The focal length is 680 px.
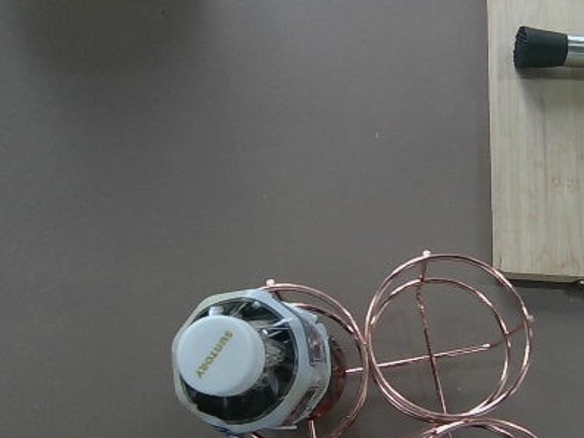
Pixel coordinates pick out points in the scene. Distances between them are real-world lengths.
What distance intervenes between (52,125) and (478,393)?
0.374 m

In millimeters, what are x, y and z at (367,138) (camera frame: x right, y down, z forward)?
(59, -63, 535)

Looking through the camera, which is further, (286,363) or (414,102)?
(414,102)

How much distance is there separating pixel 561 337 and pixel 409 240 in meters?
0.130

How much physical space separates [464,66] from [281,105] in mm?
153

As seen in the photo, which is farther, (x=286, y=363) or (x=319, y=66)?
(x=319, y=66)

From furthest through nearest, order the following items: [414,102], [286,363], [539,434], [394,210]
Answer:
[414,102] > [394,210] > [539,434] > [286,363]

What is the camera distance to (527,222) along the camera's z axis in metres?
0.492

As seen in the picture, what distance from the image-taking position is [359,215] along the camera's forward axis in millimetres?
512

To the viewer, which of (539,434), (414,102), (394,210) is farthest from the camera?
(414,102)

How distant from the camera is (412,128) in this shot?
0.537 m

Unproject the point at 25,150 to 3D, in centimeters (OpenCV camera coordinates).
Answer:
(-19.8, -5.1, 53.8)

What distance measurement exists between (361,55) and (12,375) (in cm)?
35.2

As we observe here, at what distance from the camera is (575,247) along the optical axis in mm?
484

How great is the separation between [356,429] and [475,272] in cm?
14.3

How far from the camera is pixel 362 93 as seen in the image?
549 mm

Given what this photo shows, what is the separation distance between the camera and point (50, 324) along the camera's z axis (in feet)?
1.604

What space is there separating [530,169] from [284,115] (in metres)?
0.195

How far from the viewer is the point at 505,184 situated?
19.90 inches

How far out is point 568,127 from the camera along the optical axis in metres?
0.522

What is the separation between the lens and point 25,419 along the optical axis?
46.6 centimetres

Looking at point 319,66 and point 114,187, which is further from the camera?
point 319,66

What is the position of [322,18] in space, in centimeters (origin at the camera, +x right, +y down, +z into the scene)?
(2.6, -16.6, 57.6)
